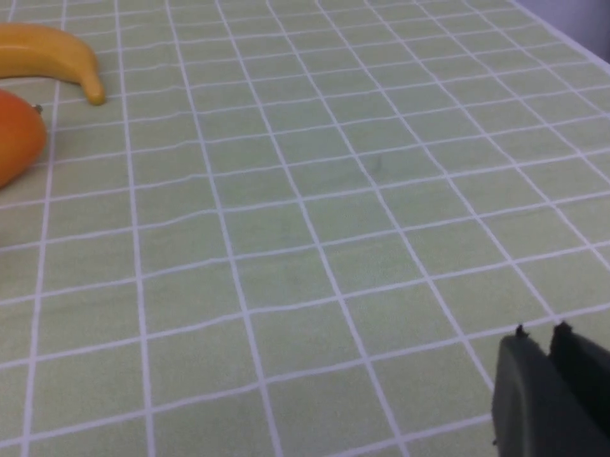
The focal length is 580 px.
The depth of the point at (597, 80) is 46 cm.
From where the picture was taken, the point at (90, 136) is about 40 cm away.
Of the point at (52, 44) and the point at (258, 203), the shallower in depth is the point at (258, 203).
